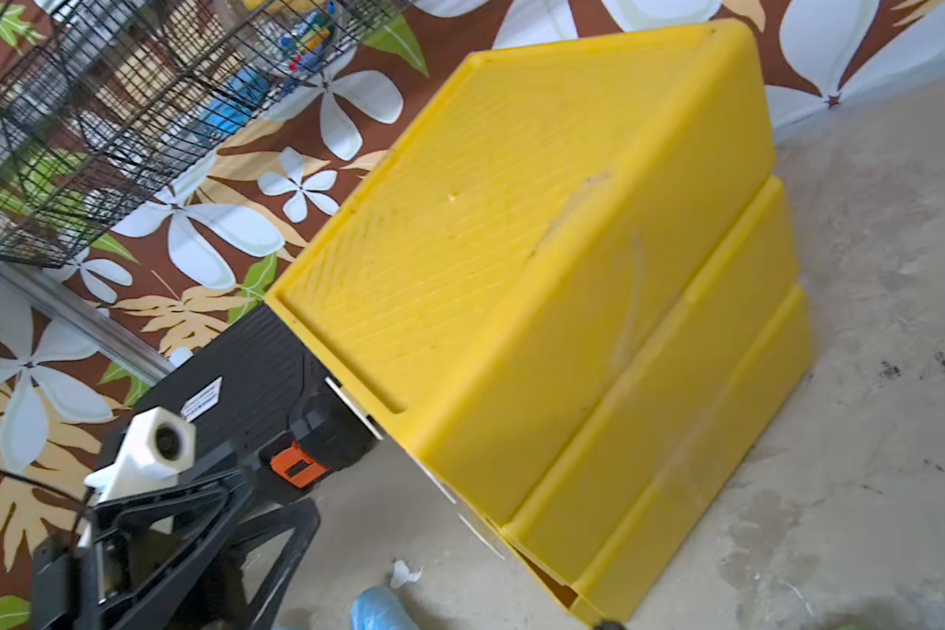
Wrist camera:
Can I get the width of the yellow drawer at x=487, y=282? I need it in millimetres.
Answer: Roughly 200 millimetres.
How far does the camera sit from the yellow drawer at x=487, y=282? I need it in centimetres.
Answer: Roughly 21.8 centimetres from the viewpoint.
